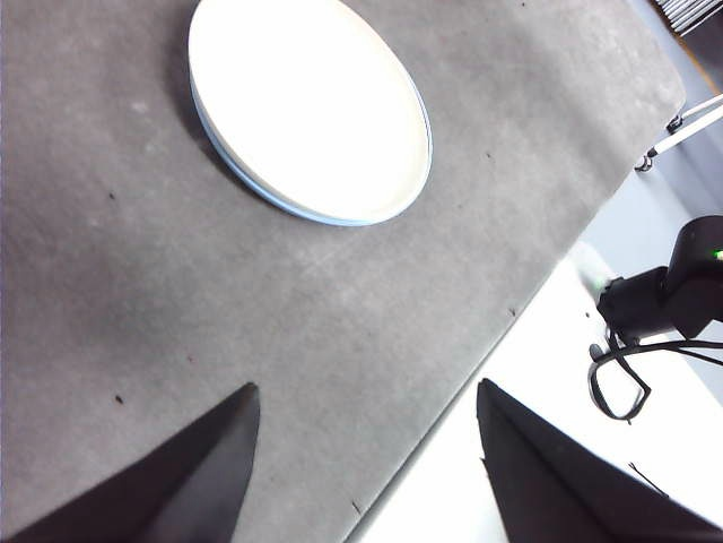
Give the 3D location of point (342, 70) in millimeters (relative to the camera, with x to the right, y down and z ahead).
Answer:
(-23, -174, 445)

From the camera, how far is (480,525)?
0.373m

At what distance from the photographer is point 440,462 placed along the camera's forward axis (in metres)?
0.373

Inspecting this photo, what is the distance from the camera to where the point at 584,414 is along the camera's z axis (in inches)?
18.23

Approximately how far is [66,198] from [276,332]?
0.147m

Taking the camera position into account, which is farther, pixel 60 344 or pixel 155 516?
pixel 60 344

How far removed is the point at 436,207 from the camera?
45.7cm

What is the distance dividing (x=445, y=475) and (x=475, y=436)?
0.041m

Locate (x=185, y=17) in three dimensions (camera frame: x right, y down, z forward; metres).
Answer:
(-0.138, -0.191, 0.386)

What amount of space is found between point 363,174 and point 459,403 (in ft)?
0.647

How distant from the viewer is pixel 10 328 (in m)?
0.266

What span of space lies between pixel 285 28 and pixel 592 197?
37.9cm

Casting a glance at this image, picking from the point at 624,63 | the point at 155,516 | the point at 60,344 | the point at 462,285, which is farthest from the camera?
the point at 624,63

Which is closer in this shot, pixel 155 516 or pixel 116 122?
pixel 155 516

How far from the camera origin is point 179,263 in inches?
12.68

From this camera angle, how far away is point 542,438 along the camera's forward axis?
91 millimetres

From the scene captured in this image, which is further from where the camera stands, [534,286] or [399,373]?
[534,286]

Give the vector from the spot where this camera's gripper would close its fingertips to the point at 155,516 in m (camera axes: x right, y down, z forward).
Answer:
(-0.032, 0.005, -0.049)

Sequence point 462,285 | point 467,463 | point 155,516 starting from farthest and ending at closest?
point 462,285, point 467,463, point 155,516

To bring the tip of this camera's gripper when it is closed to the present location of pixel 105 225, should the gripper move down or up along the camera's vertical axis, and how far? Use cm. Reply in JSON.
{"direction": "up", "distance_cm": 5.7}

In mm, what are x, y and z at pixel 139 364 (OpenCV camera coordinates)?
(-131, 53, 292)

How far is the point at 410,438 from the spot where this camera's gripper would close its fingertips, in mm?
261

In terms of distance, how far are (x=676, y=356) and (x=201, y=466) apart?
0.603m

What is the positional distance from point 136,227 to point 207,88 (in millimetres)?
111

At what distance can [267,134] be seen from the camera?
1.249ft

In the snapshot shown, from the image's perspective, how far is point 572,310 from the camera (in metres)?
0.501

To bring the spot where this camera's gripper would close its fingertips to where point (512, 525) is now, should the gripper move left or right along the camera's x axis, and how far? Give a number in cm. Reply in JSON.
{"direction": "right", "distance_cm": 2.7}
